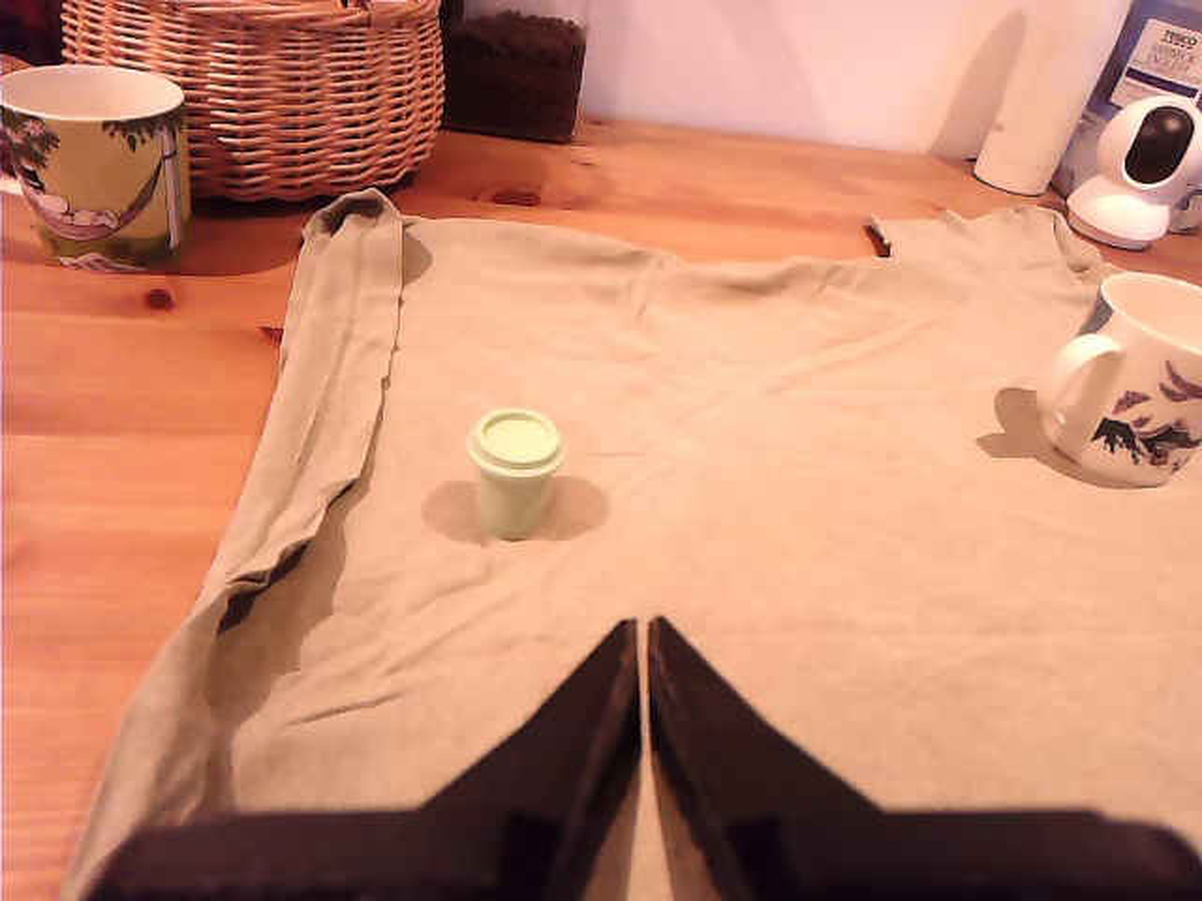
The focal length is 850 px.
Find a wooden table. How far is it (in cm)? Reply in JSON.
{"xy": [115, 451], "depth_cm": 33.2}
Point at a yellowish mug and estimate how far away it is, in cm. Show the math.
Location: (96, 160)
Opposite edges: (95, 66), (95, 269)
Size in the image = 269 − 66 = 203 px
True size ≈ 10.0 cm
Distance = focal length × true size ÷ size in the image = 850 × 10.0 ÷ 203 = 41.9 cm
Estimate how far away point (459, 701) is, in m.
0.262
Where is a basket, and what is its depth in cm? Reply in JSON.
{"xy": [265, 96], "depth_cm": 45.8}
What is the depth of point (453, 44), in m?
0.642
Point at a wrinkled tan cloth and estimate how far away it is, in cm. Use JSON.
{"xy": [789, 564], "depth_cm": 33.5}
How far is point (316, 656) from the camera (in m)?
0.267
